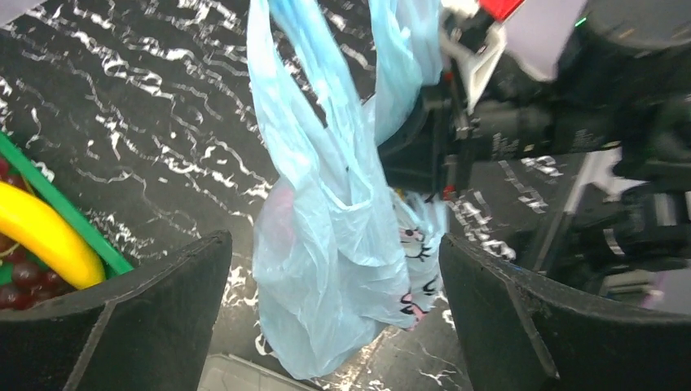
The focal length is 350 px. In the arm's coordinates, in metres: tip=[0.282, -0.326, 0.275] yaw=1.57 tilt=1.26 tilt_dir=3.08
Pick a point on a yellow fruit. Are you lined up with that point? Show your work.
Yellow fruit: pixel (32, 223)
Going straight down, the gripper lands at: (292, 299)
Error right in the picture ≈ -0.231 m
Error up in the picture ≈ 0.050 m
Picture right, in the arm's axes = (cos(yaw), sin(yaw)) = (cos(1.57), sin(1.57)) = (0.001, 1.000)
Picture up, in the arm's axes = (-sin(yaw), cos(yaw)) = (-1.000, 0.001)
Move = error right × picture right + error up × picture up = -0.231 × (0.001, 1.000) + 0.050 × (-1.000, 0.001) = (-0.050, -0.231) m
Target = tip + move = (0.282, -0.326) + (-0.050, -0.231) = (0.232, -0.557) m
Distance to move = √((-0.050)² + (-0.231)²) = 0.236 m
Lined up (within 0.02 m)? 0.236 ≥ 0.02, so no
